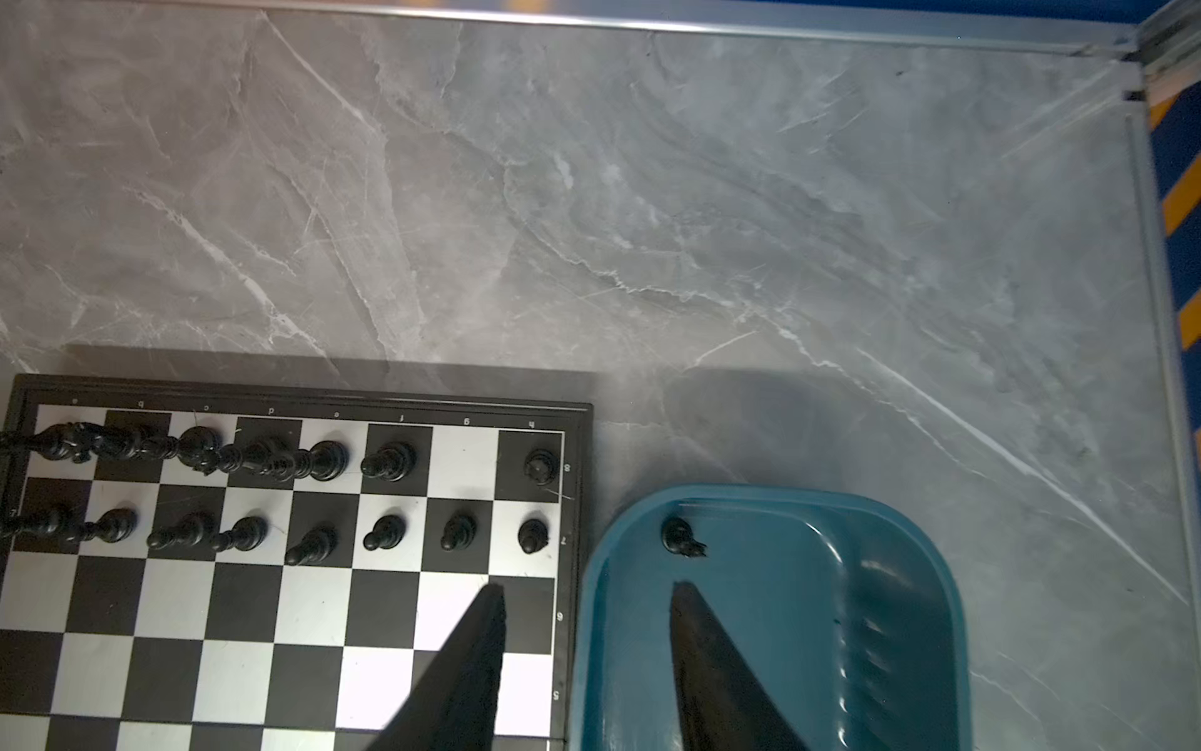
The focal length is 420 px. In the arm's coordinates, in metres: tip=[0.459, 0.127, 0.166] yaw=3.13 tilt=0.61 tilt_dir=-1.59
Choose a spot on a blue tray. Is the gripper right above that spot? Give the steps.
Blue tray: at (823, 582)
Going straight down, the gripper lands at: (582, 501)
Gap right in the image ~ 0.137 m
Gap up in the image ~ -0.046 m
Image right, in the arm's axes = (cos(yaw), sin(yaw)) = (cos(3.13), sin(3.13)) = (-1.000, 0.012)
Image up, in the arm's axes = (-sin(yaw), cos(yaw)) = (-0.012, -1.000)
Move = gap right * image right + gap up * image up = 0.137 * (-1.000, 0.012) + (-0.046) * (-0.012, -1.000) = (-0.136, 0.048) m
Target = tip + move = (0.459, 0.127) + (-0.136, 0.048) = (0.323, 0.175) m
Length of the move = sqrt((-0.136)**2 + 0.048**2) = 0.144 m
Lined up (within 0.02 m)? 0.144 >= 0.02, so no
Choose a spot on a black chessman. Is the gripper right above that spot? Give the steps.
Black chessman: at (244, 536)
Going straight down, the gripper lands at: (582, 501)
Gap right in the image ~ -0.170 m
Gap up in the image ~ -0.013 m
Image right, in the arm's axes = (cos(yaw), sin(yaw)) = (cos(3.13), sin(3.13)) = (-1.000, 0.012)
Image up, in the arm's axes = (-sin(yaw), cos(yaw)) = (-0.012, -1.000)
Move = gap right * image right + gap up * image up = -0.170 * (-1.000, 0.012) + (-0.013) * (-0.012, -1.000) = (0.170, 0.011) m
Target = tip + move = (0.459, 0.127) + (0.170, 0.011) = (0.629, 0.138) m
Length of the move = sqrt(0.170**2 + 0.011**2) = 0.170 m
Lined up (within 0.02 m)? 0.170 >= 0.02, so no
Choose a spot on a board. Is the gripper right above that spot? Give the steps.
Board: at (194, 648)
Going straight down, the gripper lands at: (582, 501)
Gap right in the image ~ -0.198 m
Gap up in the image ~ -0.066 m
Image right, in the arm's axes = (cos(yaw), sin(yaw)) = (cos(3.13), sin(3.13)) = (-1.000, 0.012)
Image up, in the arm's axes = (-sin(yaw), cos(yaw)) = (-0.012, -1.000)
Move = gap right * image right + gap up * image up = -0.198 * (-1.000, 0.012) + (-0.066) * (-0.012, -1.000) = (0.199, 0.064) m
Target = tip + move = (0.459, 0.127) + (0.199, 0.064) = (0.658, 0.191) m
Length of the move = sqrt(0.199**2 + 0.064**2) = 0.209 m
Lined up (within 0.02 m)? 0.209 >= 0.02, so no
